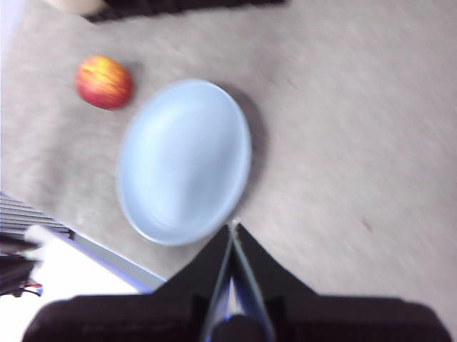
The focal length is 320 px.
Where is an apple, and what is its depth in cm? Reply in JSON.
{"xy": [103, 83], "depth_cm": 44.8}
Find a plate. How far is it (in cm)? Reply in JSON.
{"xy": [185, 161], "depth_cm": 41.2}
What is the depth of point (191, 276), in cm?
8.7
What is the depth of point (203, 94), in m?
0.404
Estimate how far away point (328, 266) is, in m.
0.294
